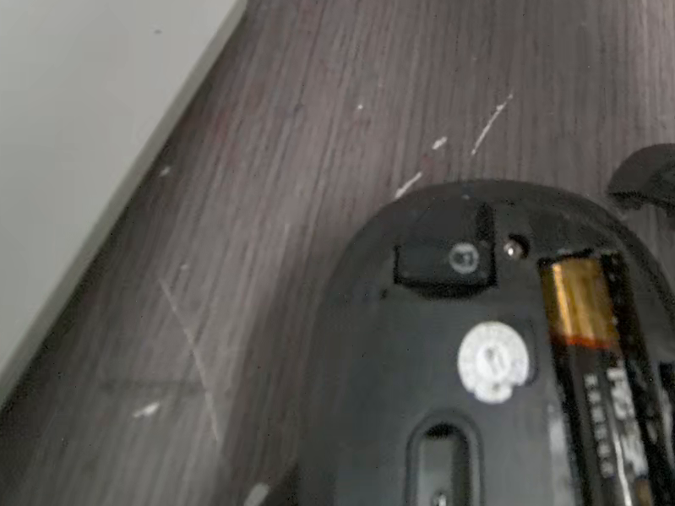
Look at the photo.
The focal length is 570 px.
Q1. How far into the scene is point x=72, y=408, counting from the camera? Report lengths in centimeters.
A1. That's 11.7 centimeters.

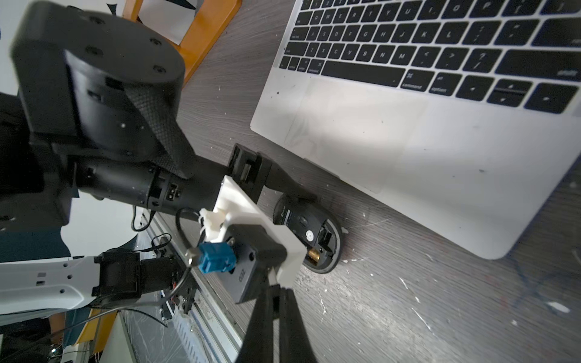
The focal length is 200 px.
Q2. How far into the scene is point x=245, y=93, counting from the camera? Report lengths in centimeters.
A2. That's 36.1 centimeters.

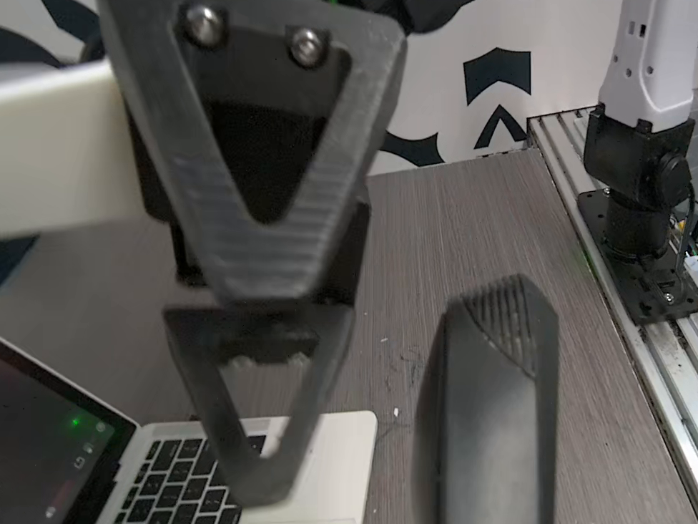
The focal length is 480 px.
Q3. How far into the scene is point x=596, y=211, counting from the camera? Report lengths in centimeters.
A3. That's 49.9 centimeters.

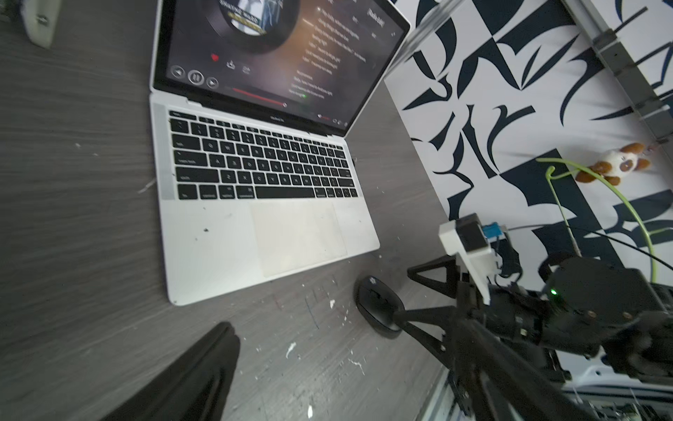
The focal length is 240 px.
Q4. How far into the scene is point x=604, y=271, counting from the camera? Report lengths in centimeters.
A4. That's 19.9 centimeters.

